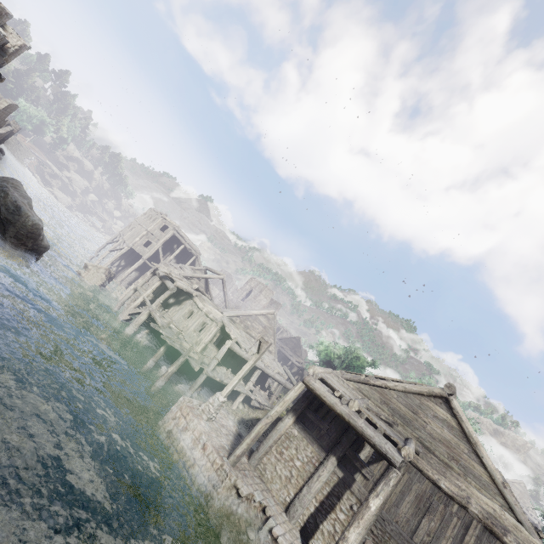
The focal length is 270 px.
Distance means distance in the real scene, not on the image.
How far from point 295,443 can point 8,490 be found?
34.1ft

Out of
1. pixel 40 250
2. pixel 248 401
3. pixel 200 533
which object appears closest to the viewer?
pixel 200 533

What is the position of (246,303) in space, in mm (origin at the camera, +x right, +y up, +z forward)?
(-3958, -4737, 41531)

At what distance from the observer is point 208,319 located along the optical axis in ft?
69.2

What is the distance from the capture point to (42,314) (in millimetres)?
13758

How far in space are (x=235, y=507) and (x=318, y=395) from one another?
528cm

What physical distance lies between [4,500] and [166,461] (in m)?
6.08

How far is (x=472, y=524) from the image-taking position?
964 centimetres

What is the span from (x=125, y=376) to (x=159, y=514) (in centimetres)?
795

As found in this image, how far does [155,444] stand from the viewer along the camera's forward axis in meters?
11.4

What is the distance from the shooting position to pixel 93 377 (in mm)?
12430

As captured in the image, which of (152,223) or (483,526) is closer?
(483,526)

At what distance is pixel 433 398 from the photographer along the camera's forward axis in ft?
39.1

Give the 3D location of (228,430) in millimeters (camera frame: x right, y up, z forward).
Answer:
(-2295, -8310, 14258)

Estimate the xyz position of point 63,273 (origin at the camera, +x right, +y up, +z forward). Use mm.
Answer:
(-17082, -104, 22266)

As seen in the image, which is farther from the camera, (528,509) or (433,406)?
(528,509)

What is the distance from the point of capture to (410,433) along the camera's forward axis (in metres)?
11.8

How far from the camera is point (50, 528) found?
5.97m

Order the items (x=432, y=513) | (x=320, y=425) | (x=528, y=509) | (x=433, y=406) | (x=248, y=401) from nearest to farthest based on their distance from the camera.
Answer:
(x=432, y=513)
(x=433, y=406)
(x=320, y=425)
(x=248, y=401)
(x=528, y=509)

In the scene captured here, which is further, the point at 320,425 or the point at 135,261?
the point at 135,261

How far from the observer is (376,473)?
11367 mm

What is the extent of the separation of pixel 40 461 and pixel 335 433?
426 inches

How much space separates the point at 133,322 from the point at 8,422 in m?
14.3
